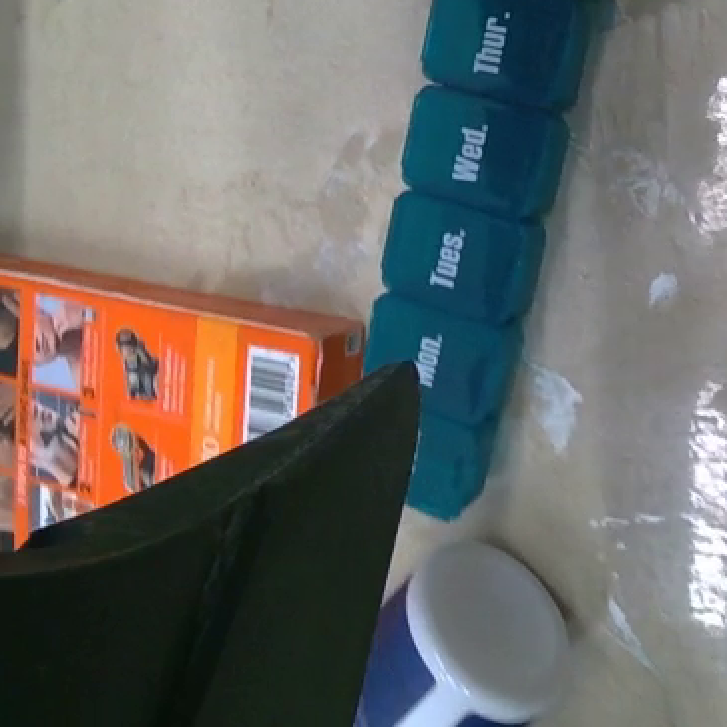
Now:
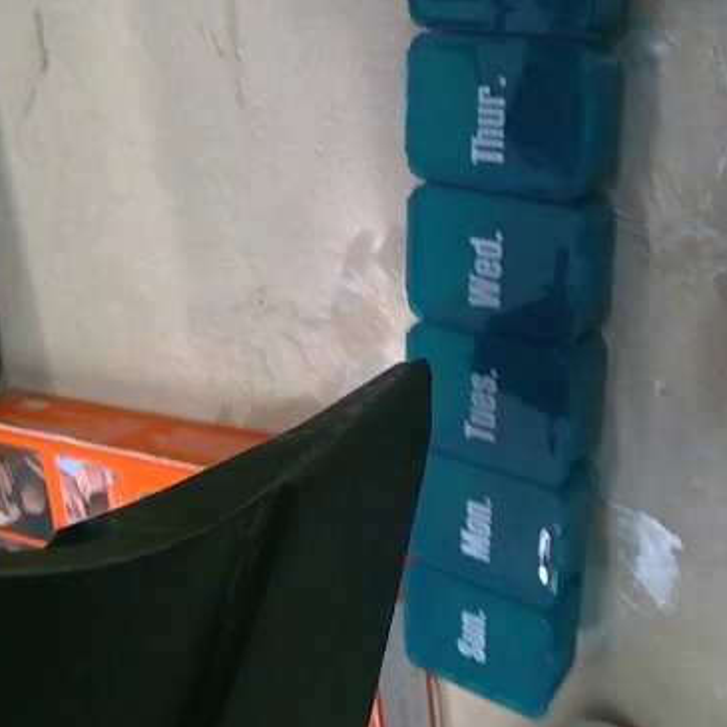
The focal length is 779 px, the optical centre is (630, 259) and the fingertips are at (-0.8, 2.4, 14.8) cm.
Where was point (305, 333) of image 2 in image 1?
[289, 213]
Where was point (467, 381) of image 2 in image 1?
[439, 239]
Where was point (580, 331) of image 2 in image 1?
[530, 215]
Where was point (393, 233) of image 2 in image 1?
[386, 136]
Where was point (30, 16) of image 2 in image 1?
out of view
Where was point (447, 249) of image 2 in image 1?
[439, 140]
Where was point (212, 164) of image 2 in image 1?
[231, 64]
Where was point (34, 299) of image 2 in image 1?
[24, 166]
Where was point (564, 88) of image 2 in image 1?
[553, 25]
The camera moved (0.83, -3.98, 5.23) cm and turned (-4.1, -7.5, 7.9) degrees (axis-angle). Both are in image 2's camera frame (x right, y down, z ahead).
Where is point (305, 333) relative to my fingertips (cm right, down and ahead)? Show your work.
Match in image 1: (289, 213)
Lens distortion: small
Without the rotation = (289, 213) rotated by (4.1, 7.5, -7.9) degrees = (396, 199)
Parallax in y = 199 - 333 = -134 px
Pixels from centre = 199 - 259 = -60 px
Depth = (focal length · move down - pixels from centre · move ahead) / parallax = (779 · (-3.98) - (-60) · 5.23) / (-134) = (-3100.42 - (-313.8)) / (-134) = -2786.62 / (-134) = 20.8 cm
Right of the camera = (x - centre x) · depth / focal length = (305 - 630) · 20.8 / 779 = -8.7 cm
Down from the camera = (y - centre y) · depth / focal length = (333 - 259) · 20.8 / 779 = 2.0 cm
From the fingertips = (right, down, depth) - fingertips = (-8.7, 2.0, 20.8) - (-0.8, 2.4, 14.8) = (-7.9, -0.4, 6.0) cm
Is that point where the fingertips would close? no
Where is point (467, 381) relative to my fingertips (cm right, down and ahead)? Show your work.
Match in image 1: (439, 239)
Lens distortion: small
Without the rotation = (439, 239) rotated by (4.1, 7.5, -7.9) degrees = (539, 203)
Parallax in y = 203 - 381 = -178 px
Pixels from centre = 203 - 259 = -56 px
Depth = (focal length · move down - pixels from centre · move ahead) / parallax = (779 · (-3.98) - (-56) · 5.23) / (-178) = (-3100.42 - (-292.88)) / (-178) = -2807.54 / (-178) = 15.8 cm
Right of the camera = (x - centre x) · depth / focal length = (467 - 630) · 15.8 / 779 = -3.3 cm
Down from the camera = (y - centre y) · depth / focal length = (381 - 259) · 15.8 / 779 = 2.5 cm
From the fingertips = (right, down, depth) - fingertips = (-3.3, 2.5, 15.8) - (-0.8, 2.4, 14.8) = (-2.5, 0.1, 1.0) cm
Is that point where the fingertips would close? maybe
